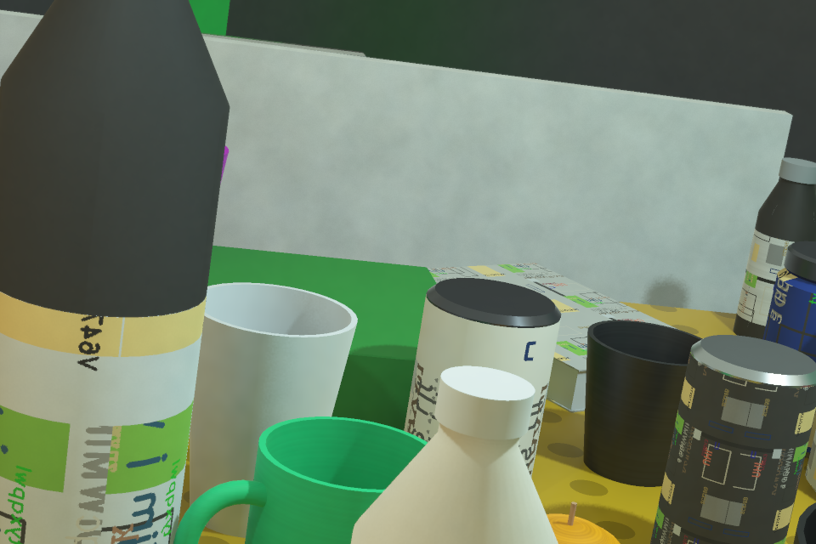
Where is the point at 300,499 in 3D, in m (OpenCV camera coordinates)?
(-0.044, 0.093, 0.681)

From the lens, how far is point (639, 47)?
12.104 ft

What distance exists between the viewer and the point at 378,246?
4.886 feet

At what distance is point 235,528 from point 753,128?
84.1 centimetres

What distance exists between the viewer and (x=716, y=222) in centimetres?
153.2

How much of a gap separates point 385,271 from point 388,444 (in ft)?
1.24

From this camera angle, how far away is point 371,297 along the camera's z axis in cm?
105.4

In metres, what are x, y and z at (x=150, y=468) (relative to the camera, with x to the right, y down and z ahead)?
(-0.102, 0.078, 0.656)

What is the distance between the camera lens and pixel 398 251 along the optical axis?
4.899 feet

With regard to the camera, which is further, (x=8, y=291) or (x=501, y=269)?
(x=501, y=269)

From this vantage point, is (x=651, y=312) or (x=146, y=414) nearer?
(x=146, y=414)

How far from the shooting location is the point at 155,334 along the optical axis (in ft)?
2.09

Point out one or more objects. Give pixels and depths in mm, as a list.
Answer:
- bottle (773,239): 1269 mm

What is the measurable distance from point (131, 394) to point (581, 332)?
55.1 cm

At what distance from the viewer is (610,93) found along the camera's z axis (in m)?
1.48

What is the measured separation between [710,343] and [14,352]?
0.36m

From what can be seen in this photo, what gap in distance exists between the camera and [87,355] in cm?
62.8

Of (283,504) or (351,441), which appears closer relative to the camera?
(283,504)
